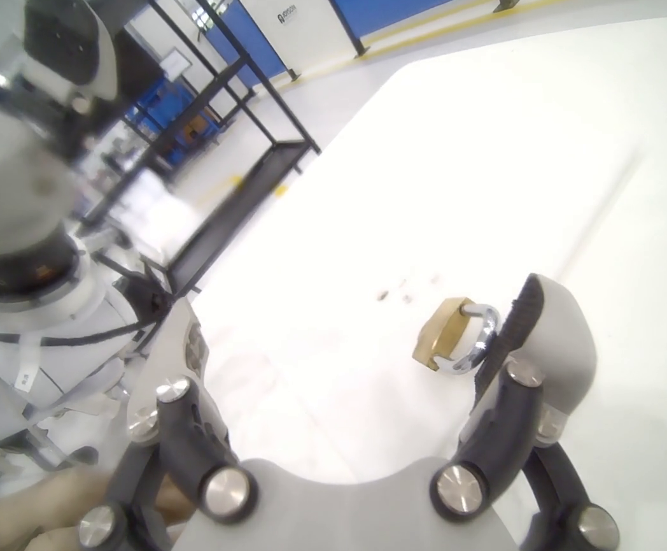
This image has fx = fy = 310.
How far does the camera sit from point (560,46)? Approx. 305 millimeters.
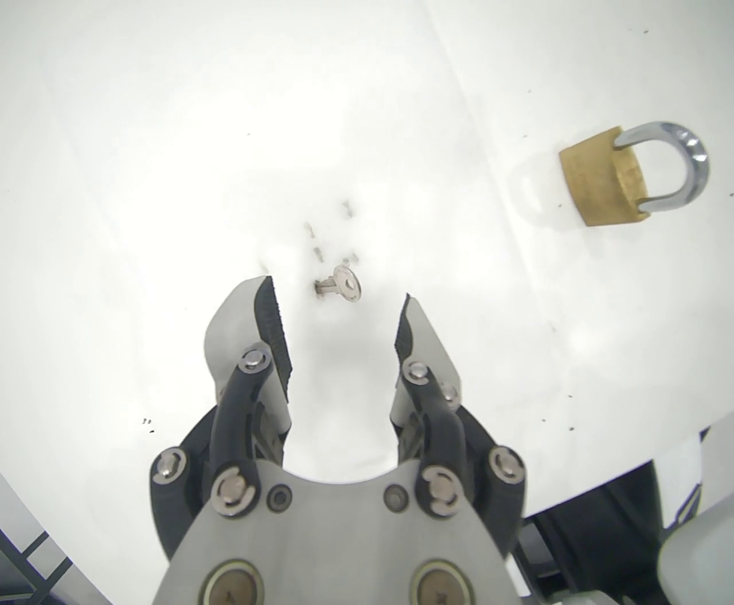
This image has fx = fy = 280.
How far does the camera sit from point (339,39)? Approx. 134 millimeters.
